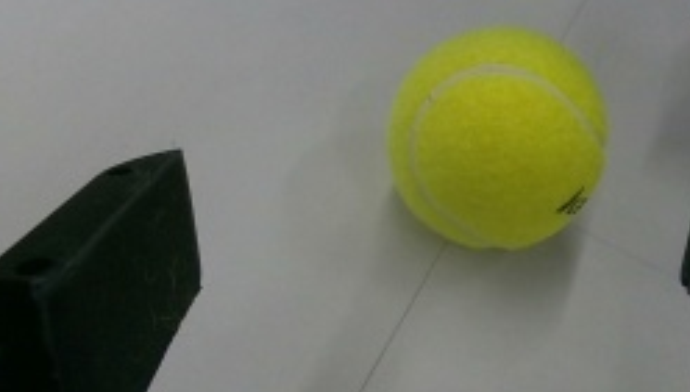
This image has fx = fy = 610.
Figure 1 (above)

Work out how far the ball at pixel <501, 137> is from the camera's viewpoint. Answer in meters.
0.153 m
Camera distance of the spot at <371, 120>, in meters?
0.230 m
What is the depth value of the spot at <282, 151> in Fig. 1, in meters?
0.217 m
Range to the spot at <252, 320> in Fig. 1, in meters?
0.176 m
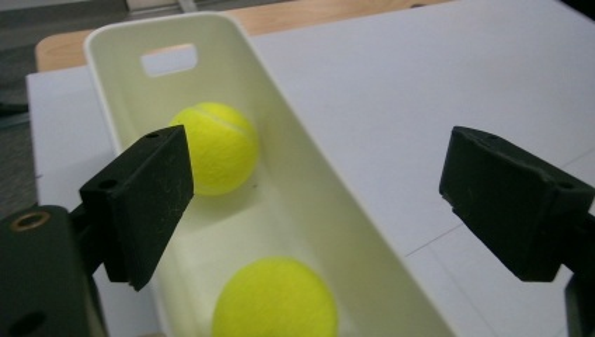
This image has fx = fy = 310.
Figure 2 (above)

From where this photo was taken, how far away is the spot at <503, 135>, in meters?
0.324 m
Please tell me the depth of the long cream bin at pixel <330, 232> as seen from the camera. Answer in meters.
0.178 m
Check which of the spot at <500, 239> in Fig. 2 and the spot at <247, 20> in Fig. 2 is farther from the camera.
the spot at <247, 20> in Fig. 2
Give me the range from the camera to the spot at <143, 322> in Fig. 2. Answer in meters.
0.190 m
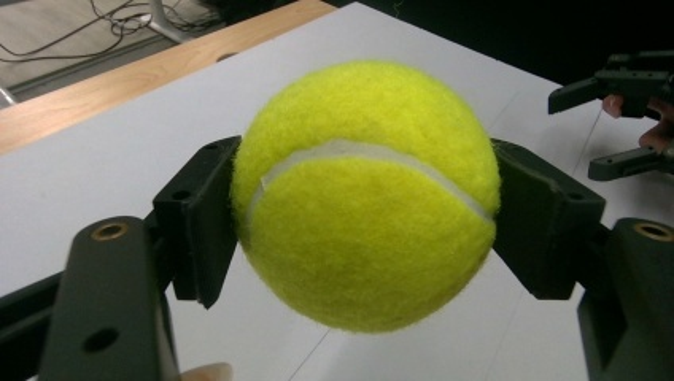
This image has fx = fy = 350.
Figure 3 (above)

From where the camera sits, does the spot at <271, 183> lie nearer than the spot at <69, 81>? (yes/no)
yes
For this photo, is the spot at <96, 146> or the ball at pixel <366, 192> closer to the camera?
the ball at pixel <366, 192>
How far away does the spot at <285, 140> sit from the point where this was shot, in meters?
0.060 m
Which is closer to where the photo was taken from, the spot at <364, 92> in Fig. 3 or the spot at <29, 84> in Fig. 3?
the spot at <364, 92> in Fig. 3
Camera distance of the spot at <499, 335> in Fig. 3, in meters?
0.229 m
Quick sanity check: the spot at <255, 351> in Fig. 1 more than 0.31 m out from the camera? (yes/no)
no
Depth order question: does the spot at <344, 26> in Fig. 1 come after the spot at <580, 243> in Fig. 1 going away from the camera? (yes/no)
yes
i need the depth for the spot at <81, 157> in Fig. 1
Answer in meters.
0.206 m
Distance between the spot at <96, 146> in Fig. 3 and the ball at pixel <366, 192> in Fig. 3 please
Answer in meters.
0.334 m
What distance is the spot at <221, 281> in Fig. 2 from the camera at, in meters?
0.204 m
